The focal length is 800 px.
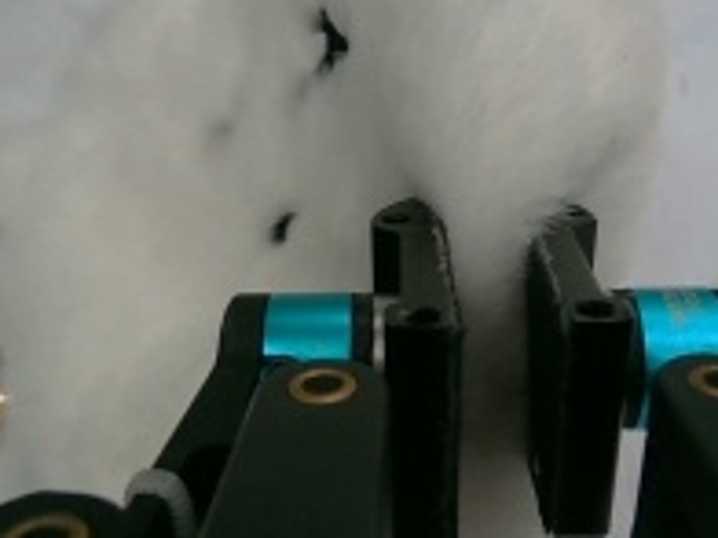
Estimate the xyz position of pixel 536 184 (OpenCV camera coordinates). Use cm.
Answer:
(2.3, -1.1, 10.0)

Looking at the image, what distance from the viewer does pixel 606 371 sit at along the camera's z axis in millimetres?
84

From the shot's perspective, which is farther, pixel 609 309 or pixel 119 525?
pixel 609 309

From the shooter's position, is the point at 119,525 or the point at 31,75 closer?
the point at 119,525

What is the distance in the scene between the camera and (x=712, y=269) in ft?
0.53

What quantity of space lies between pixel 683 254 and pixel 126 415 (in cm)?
11.7

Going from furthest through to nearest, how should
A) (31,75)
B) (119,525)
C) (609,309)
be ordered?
1. (31,75)
2. (609,309)
3. (119,525)

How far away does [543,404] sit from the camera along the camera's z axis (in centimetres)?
9.4

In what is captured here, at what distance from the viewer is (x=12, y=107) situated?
0.24 metres

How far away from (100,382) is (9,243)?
6.1 centimetres

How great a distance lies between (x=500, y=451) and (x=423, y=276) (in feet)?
0.11

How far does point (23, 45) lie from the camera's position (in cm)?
25.6

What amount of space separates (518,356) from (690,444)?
4.1 centimetres

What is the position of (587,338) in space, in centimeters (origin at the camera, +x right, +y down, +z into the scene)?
(2.4, 0.7, 8.3)

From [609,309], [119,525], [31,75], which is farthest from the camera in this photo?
[31,75]

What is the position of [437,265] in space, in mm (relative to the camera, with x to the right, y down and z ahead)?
(9, 0, 93)

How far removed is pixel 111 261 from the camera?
15.8 cm

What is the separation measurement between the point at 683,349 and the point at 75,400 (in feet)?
0.37

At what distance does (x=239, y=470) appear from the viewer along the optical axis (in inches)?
2.49

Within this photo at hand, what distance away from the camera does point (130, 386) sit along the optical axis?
0.15 m

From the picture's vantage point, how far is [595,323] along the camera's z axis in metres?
0.08
